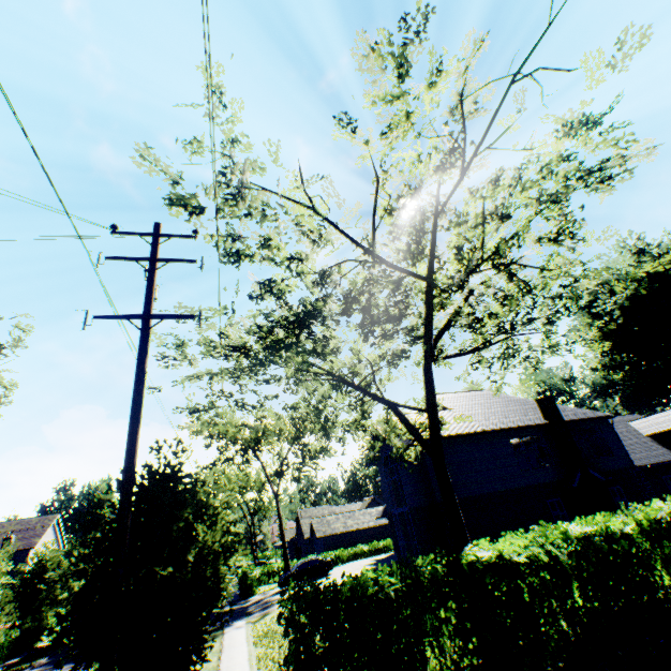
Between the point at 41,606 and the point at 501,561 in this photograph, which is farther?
the point at 501,561

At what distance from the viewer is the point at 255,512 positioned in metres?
50.1

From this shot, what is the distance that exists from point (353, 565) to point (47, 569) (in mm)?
23216

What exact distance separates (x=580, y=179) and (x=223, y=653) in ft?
75.4

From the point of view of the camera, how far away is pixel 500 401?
26972 millimetres

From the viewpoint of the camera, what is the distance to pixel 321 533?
45.2 metres

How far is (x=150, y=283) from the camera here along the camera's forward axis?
8205 millimetres

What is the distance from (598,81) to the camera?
8.40 metres

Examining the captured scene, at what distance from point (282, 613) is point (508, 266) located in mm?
11952

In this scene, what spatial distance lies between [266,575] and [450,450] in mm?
30892

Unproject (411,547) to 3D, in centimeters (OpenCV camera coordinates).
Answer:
(471, 1325, 2151)

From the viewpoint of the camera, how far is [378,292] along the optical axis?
11142 millimetres

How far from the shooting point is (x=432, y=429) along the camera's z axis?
11412mm

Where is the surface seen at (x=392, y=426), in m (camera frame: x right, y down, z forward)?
(2.14, 3.40, 12.88)

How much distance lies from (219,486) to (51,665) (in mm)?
28464

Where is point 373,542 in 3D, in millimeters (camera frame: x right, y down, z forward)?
(4795, 26358, 43655)

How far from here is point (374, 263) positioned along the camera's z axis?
9390mm

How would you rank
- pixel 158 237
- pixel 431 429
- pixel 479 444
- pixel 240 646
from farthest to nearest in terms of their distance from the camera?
1. pixel 479 444
2. pixel 240 646
3. pixel 431 429
4. pixel 158 237

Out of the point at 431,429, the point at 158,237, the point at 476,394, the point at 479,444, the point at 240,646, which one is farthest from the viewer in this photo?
the point at 476,394

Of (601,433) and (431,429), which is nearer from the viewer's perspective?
(431,429)

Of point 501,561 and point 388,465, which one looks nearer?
point 501,561

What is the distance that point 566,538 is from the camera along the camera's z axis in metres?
9.43

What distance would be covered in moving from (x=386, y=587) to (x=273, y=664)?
984 centimetres
